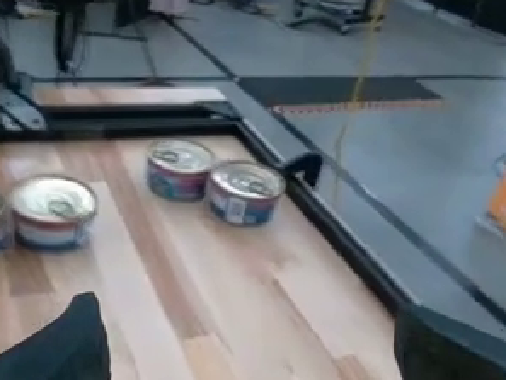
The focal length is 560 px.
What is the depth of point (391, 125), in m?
3.265
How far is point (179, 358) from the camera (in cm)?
47.7
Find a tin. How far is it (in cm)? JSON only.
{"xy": [178, 157], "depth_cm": 68.2}
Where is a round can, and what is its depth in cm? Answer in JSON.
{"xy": [246, 184], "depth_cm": 64.9}
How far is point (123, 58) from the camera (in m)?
3.389
